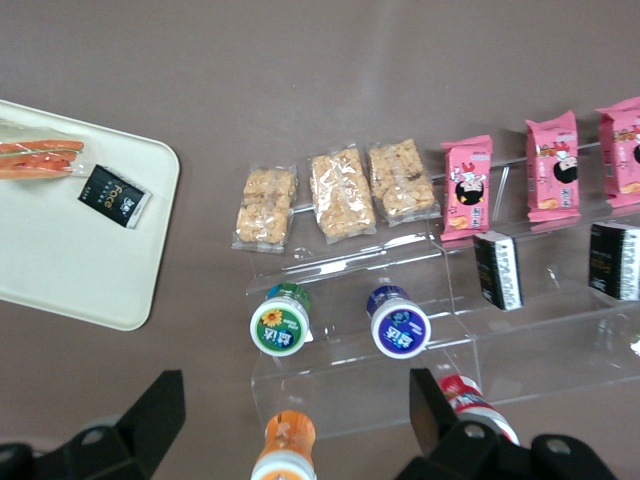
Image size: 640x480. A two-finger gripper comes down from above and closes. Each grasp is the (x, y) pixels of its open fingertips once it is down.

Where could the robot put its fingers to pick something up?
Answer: [[482, 308], [512, 230]]

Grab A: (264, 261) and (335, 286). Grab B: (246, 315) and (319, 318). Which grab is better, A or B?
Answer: B

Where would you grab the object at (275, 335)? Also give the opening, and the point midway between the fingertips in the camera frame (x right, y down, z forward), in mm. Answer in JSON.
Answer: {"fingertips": [[247, 305], [317, 332]], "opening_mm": 76, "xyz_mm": [-42, 80, 393]}

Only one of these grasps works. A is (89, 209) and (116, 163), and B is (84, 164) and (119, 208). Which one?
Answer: A

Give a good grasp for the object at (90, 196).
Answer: [[106, 220], [132, 172]]

